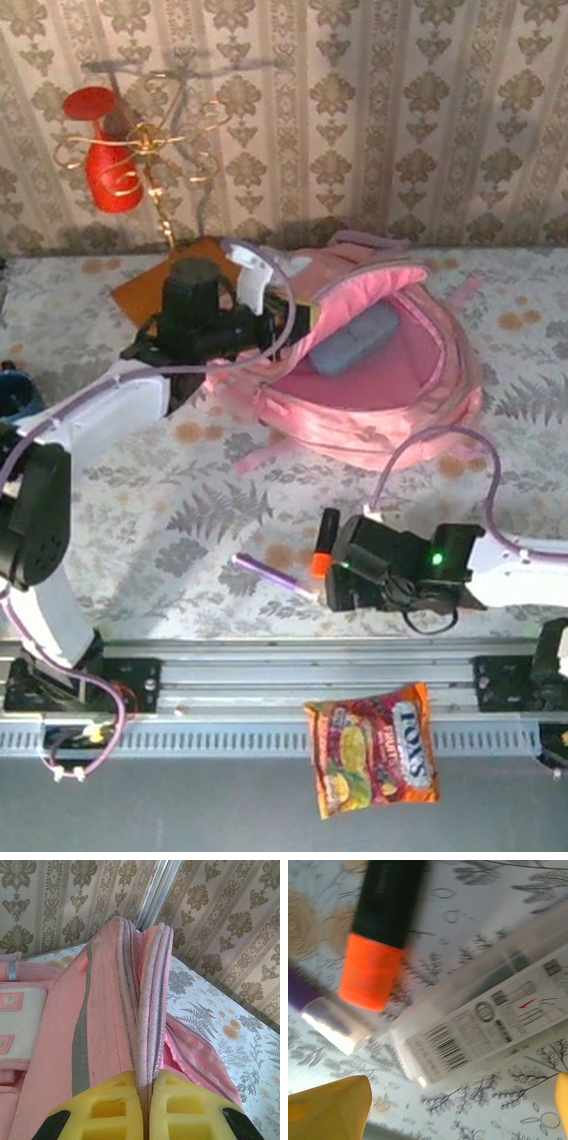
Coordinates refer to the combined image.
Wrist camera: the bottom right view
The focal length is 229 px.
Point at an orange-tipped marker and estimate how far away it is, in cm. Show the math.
Location: (374, 959)
Edges: (353, 923), (406, 937)
Span in pixels = √((406 - 353)² + (937 - 923)²) = 55 px
Actual span ≈ 2.4 cm
Depth = focal length · actual span / span in pixels = 229 · 2.4 / 55 = 10.0 cm
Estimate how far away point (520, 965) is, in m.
0.10
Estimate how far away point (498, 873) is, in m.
0.10
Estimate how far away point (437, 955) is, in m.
0.11
